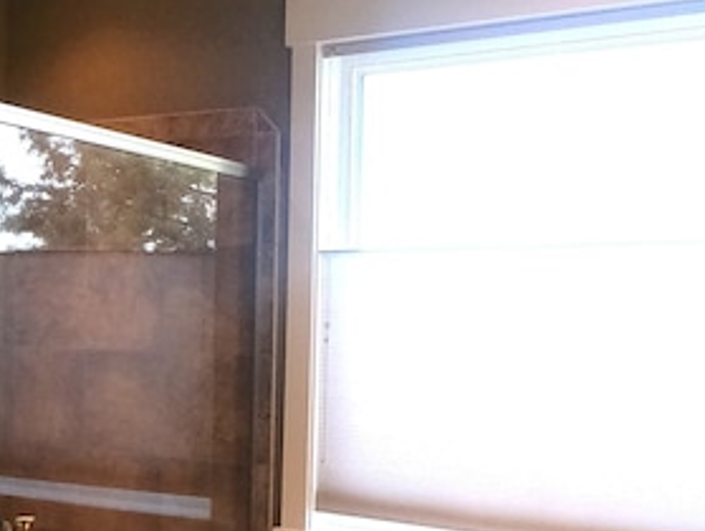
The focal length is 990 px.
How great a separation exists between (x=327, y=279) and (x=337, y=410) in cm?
38

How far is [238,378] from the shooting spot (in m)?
2.95

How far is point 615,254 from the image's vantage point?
2471 mm

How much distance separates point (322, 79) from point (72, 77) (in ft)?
3.20

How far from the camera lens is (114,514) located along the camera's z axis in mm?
2791

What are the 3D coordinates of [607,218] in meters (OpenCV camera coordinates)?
(0.65, -0.12, 2.49)

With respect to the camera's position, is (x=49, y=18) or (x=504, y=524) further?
(x=49, y=18)

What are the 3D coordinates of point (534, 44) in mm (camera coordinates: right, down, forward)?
(478, -572, 2625)

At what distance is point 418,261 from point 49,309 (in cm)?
98

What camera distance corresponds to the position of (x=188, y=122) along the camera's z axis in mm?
3114

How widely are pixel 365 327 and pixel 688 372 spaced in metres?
0.90

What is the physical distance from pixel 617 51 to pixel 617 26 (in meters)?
0.06

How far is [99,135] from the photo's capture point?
103 inches

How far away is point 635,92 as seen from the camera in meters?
2.49

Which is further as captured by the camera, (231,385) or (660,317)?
(231,385)

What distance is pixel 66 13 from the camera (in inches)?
134

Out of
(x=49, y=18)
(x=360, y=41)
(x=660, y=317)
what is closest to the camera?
(x=660, y=317)

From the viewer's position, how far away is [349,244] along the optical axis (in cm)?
284

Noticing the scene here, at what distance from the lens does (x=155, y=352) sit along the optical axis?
2.88m

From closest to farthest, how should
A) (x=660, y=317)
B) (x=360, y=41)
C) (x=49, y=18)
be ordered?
(x=660, y=317)
(x=360, y=41)
(x=49, y=18)

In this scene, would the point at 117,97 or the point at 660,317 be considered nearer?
the point at 660,317

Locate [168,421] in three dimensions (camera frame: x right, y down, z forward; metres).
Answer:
(-0.54, 0.46, 2.89)

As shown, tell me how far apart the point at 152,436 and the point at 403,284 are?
86cm
